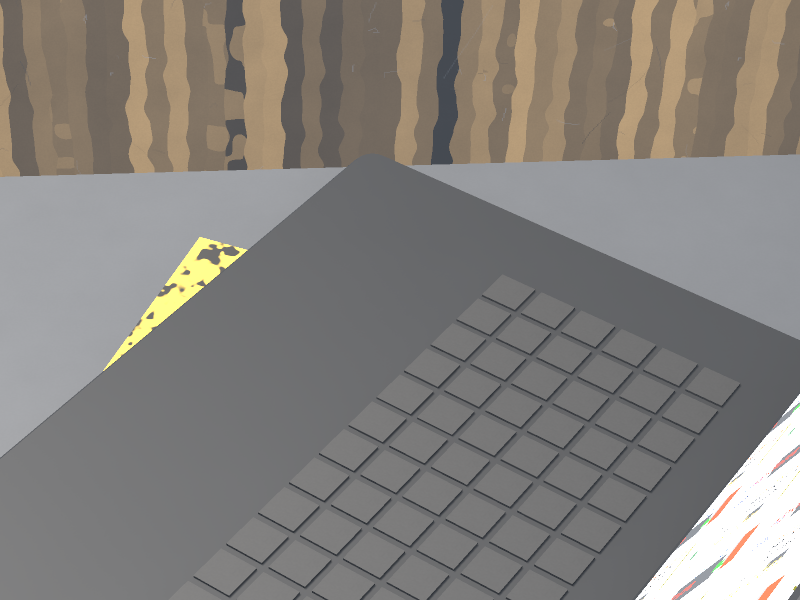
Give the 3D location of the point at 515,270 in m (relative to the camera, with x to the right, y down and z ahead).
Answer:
(0.048, -0.012, 0.889)

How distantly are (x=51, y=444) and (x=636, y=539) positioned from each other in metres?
0.22

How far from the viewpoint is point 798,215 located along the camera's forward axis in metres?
0.94

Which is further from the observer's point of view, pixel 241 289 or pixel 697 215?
pixel 697 215

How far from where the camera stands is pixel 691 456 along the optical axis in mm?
810

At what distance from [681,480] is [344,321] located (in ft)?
0.50

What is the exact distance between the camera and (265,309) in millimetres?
865

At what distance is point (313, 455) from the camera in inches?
31.60

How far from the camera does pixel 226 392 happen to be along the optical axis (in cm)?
82.7

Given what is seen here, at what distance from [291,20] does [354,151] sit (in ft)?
0.28

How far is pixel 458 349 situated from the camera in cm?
84.9

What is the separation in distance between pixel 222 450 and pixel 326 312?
8.9 centimetres

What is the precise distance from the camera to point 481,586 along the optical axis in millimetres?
756

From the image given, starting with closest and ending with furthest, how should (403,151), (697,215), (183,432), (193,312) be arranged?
(183,432) → (193,312) → (697,215) → (403,151)

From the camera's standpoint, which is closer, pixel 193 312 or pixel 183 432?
pixel 183 432

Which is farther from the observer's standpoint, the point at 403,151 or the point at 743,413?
the point at 403,151

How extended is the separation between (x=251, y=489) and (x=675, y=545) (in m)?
0.16

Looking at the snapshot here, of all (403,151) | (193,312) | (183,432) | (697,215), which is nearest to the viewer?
(183,432)

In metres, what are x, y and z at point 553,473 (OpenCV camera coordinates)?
(0.058, 0.065, 0.799)

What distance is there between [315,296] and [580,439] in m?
0.13

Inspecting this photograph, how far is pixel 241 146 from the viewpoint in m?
1.04

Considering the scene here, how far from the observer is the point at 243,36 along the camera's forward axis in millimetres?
1001

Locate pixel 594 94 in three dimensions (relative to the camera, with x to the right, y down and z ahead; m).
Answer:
(0.095, -0.101, 1.043)
